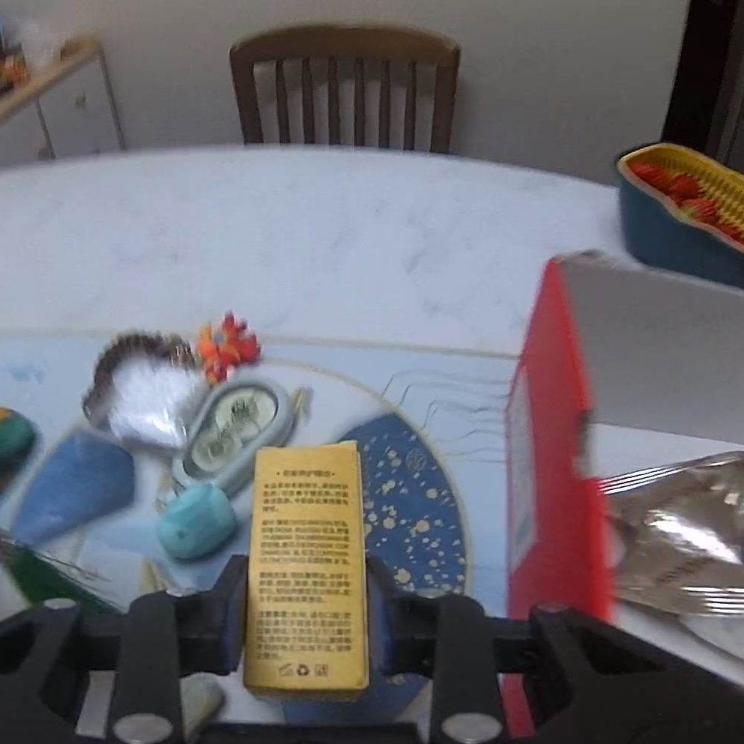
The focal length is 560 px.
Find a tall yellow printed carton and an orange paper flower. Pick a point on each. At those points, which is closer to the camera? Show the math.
Tall yellow printed carton: pixel (306, 565), depth ≈ 13.5 cm
Orange paper flower: pixel (227, 348), depth ≈ 34.6 cm
Comparison: 13.5 < 34.6
Closer to the camera: tall yellow printed carton
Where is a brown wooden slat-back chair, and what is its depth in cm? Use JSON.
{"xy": [345, 43], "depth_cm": 90.9}
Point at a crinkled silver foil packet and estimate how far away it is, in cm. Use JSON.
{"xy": [689, 535], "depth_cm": 20.6}
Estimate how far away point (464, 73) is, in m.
0.984
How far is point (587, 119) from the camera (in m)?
1.006
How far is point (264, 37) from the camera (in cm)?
89.1
